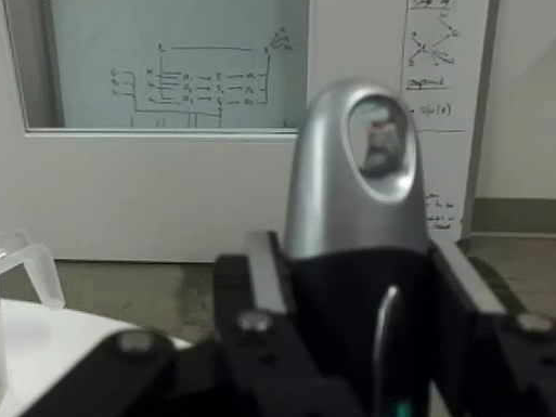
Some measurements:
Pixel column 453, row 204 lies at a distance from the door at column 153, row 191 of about 70 cm.
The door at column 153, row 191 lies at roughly 177 cm from the camera.
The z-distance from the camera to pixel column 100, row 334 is 52 cm.
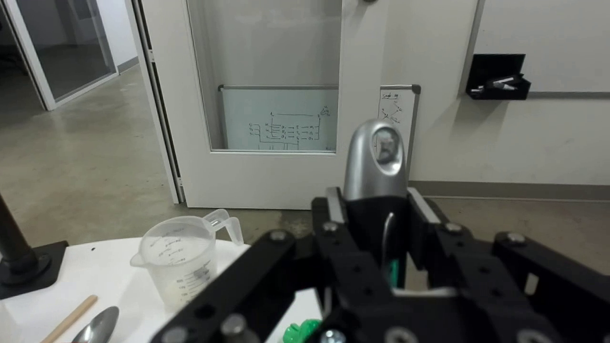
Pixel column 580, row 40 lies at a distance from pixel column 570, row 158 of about 61 cm.
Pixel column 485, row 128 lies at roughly 174 cm from the camera.
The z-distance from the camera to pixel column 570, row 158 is 179 cm.
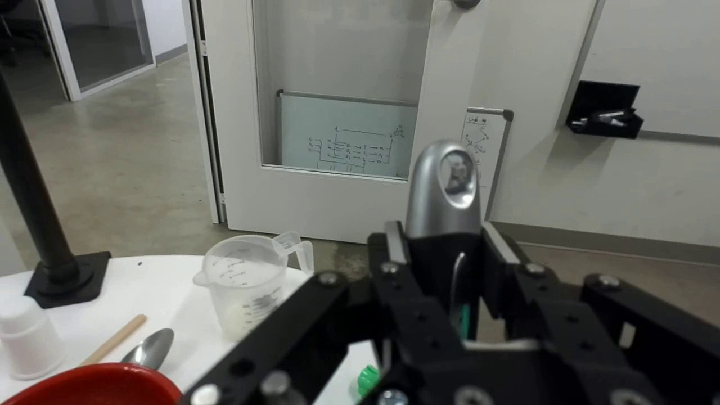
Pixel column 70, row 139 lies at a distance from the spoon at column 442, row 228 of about 326 cm.
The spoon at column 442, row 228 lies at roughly 15 cm from the camera.
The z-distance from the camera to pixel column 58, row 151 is 255 cm.
